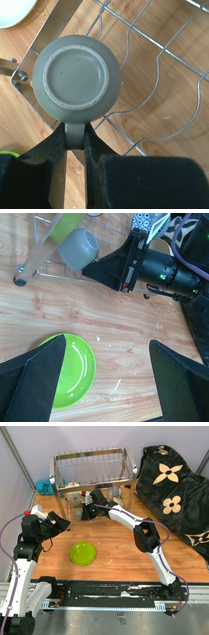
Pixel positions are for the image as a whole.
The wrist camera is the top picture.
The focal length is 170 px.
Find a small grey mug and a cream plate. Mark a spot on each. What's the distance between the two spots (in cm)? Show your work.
Small grey mug: at (76, 78), depth ≈ 10.2 cm
Cream plate: at (4, 10), depth ≈ 28.7 cm
Gap in the image plane ≈ 19.3 cm
Depth gap = 28.7 − 10.2 = 18.5 cm
Total distance = √(gap in the image plane² + depth gap²) = √(19.3² + 18.5²) = 26.7 cm
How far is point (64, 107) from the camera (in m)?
0.100
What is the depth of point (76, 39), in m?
0.107
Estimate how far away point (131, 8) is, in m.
0.204
